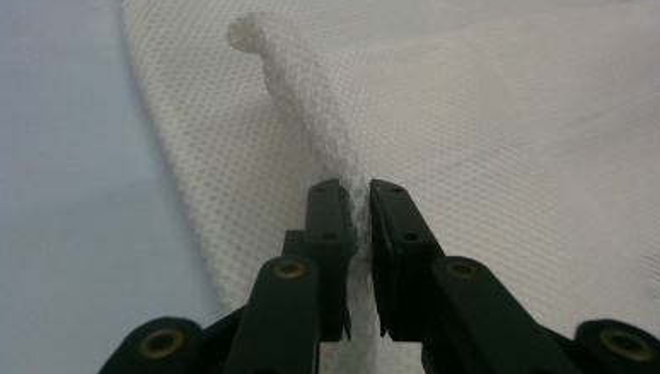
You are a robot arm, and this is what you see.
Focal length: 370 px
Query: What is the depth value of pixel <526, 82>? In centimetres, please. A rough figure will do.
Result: around 25 centimetres
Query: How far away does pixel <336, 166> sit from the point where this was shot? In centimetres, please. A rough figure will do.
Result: around 11 centimetres
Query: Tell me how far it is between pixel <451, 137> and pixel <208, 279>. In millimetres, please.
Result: around 149 millimetres
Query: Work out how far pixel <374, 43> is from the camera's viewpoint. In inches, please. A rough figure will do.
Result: around 9 inches
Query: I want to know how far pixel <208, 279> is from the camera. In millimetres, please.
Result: around 148 millimetres
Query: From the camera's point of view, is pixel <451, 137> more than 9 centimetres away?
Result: yes
